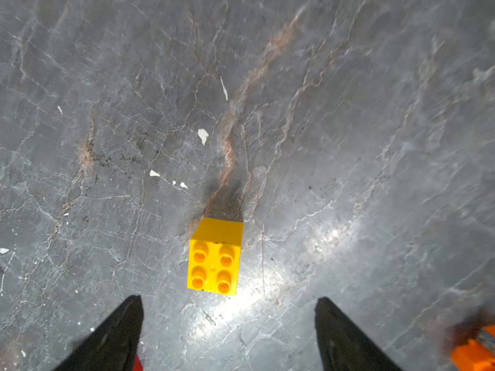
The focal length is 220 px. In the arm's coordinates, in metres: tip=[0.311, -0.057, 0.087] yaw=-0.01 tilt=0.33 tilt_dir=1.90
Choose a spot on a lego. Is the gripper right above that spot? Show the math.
Lego: at (217, 237)
Going straight down, the gripper lands at: (240, 258)
Gap right in the image ≈ -0.016 m
Gap up in the image ≈ 0.009 m
Image right, in the arm's axes = (cos(yaw), sin(yaw)) = (cos(-0.01), sin(-0.01)) = (1.000, -0.010)
Image up, in the arm's axes = (-sin(yaw), cos(yaw)) = (0.010, 1.000)
Move = gap right * image right + gap up * image up = -0.016 * (1.000, -0.010) + 0.009 * (0.010, 1.000) = (-0.016, 0.009) m
New position = tip + move = (0.311, -0.057) + (-0.016, 0.009) = (0.295, -0.048) m
Distance to move = sqrt((-0.016)^2 + 0.009^2) = 0.018 m
Lined up (within 0.02 m)? 0.018 < 0.02, so yes
